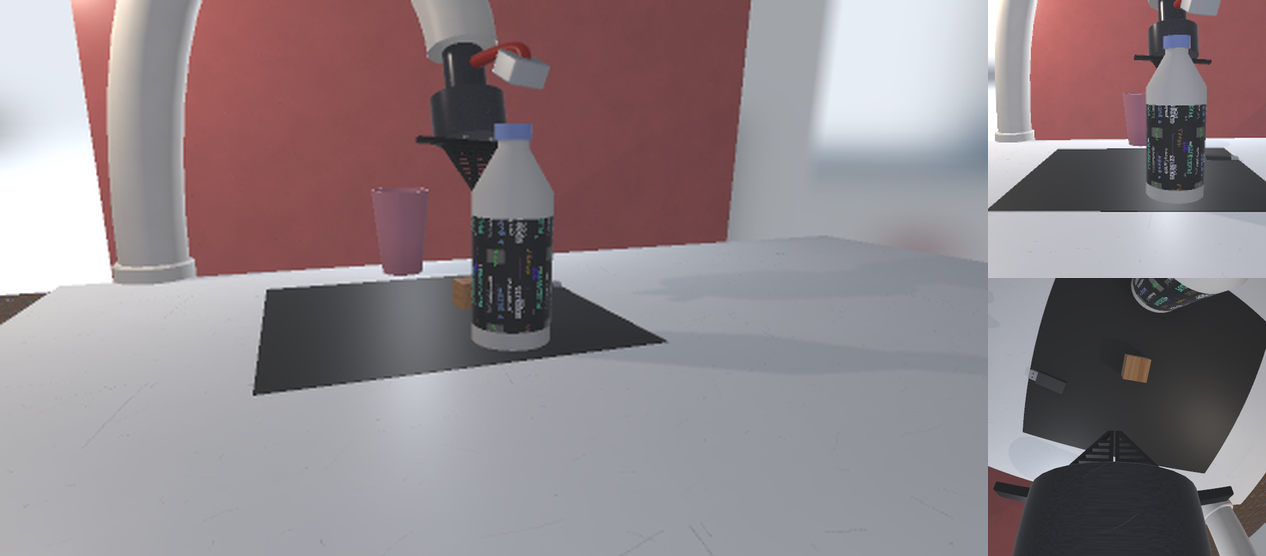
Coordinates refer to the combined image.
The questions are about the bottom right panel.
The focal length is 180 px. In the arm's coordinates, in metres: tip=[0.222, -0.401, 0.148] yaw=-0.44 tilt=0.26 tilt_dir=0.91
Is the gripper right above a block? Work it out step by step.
Block: pixel (1136, 367)
Where the gripper would land: (1110, 388)
Gap right in the picture: about 0.028 m
Gap up in the picture: about 0.031 m
Picture right, in the arm's axes = (cos(yaw), sin(yaw)) = (cos(-0.44), sin(-0.44)) = (0.905, -0.426)
Picture up, in the arm's axes = (-sin(yaw), cos(yaw)) = (0.426, 0.905)
Move = gap right * picture right + gap up * picture up = 0.028 * (0.905, -0.426) + 0.031 * (0.426, 0.905) = (0.039, 0.016) m
New position = tip + move = (0.222, -0.401) + (0.039, 0.016) = (0.261, -0.385) m
Length of the move = sqrt(0.039^2 + 0.016^2) = 0.042 m
Lined up (within 0.02 m)? 0.042 >= 0.02, so no
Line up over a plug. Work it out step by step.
Plug: pixel (1048, 381)
Where the gripper would land: (1110, 388)
Gap right in the picture: about -0.081 m
Gap up in the picture: about 0.012 m
Picture right, in the arm's axes = (cos(yaw), sin(yaw)) = (cos(-0.44), sin(-0.44)) = (0.905, -0.426)
Picture up, in the arm's axes = (-sin(yaw), cos(yaw)) = (0.426, 0.905)
Move = gap right * picture right + gap up * picture up = -0.081 * (0.905, -0.426) + 0.012 * (0.426, 0.905) = (-0.068, 0.045) m
New position = tip + move = (0.222, -0.401) + (-0.068, 0.045) = (0.154, -0.356) m
Length of the move = sqrt((-0.068)^2 + 0.045^2) = 0.082 m
Lined up before moving (within 0.02 m)? 0.082 >= 0.02, so no
